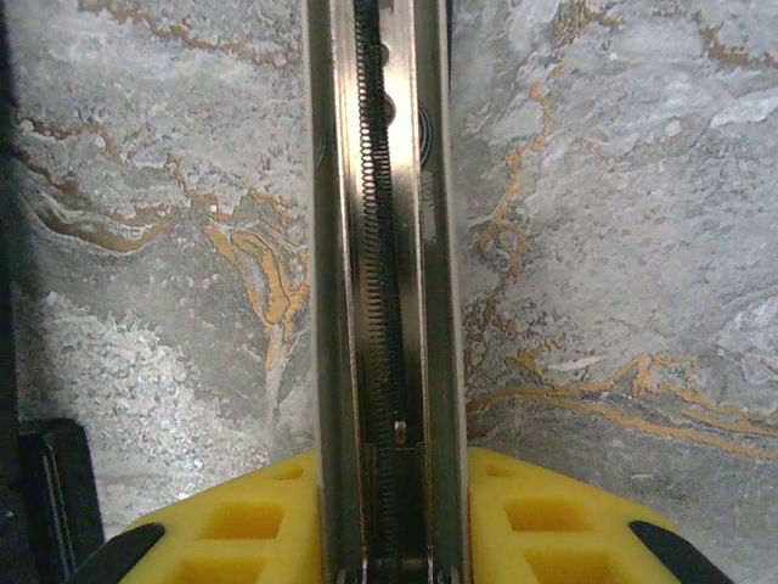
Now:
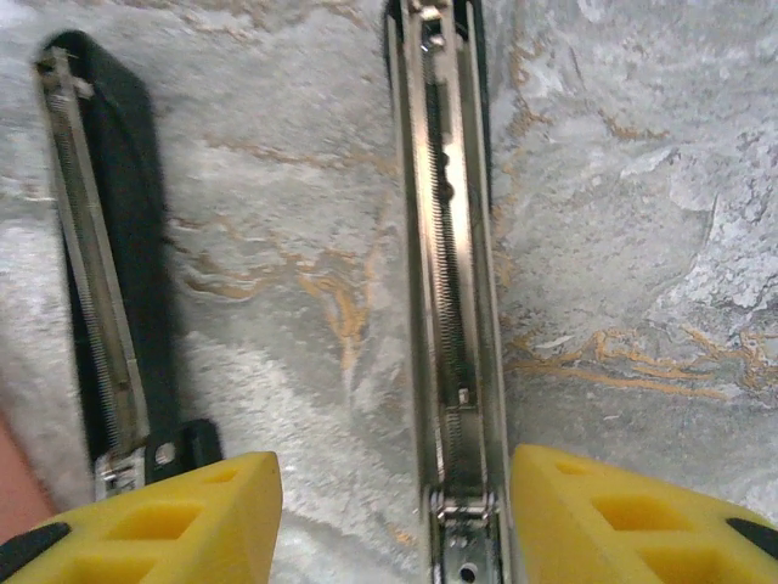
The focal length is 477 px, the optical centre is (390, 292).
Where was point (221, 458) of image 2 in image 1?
[93, 474]
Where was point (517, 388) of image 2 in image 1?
[514, 423]
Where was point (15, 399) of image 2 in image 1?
out of view
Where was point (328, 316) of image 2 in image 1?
[250, 292]
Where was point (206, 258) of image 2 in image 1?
[72, 186]
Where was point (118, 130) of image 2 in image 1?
out of view
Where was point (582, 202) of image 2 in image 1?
[647, 159]
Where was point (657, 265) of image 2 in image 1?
[743, 268]
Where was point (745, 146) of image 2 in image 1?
out of view
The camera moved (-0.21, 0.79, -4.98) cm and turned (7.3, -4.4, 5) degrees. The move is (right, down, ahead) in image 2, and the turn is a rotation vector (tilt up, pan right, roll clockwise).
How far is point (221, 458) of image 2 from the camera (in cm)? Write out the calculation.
In image 1: (93, 474)
Lens distortion: small
Corrected for the turn = (93, 474) rotated by (-7.3, 4.4, -5) degrees = (145, 562)
Parallax in y = 562 − 458 = 104 px
Pixels from centre = 562 − 292 = 270 px
Depth = (focal length × move down − pixels from centre × move ahead) ÷ parallax = (477 × 0.79 − 270 × (-4.98)) ÷ 104 = (376.83 − (-1344.6)) ÷ 104 = 1721.43 ÷ 104 = 16.6 cm
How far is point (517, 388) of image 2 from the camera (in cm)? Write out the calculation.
In image 1: (514, 423)
Lens distortion: small
Corrected for the turn = (514, 423) rotated by (-7.3, 4.4, -5) degrees = (575, 481)
Parallax in y = 481 − 388 = 93 px
Pixels from centre = 481 − 292 = 189 px
Depth = (focal length × move down − pixels from centre × move ahead) ÷ parallax = (477 × 0.79 − 189 × (-4.98)) ÷ 93 = (376.83 − (-941.22)) ÷ 93 = 1318.05 ÷ 93 = 14.2 cm
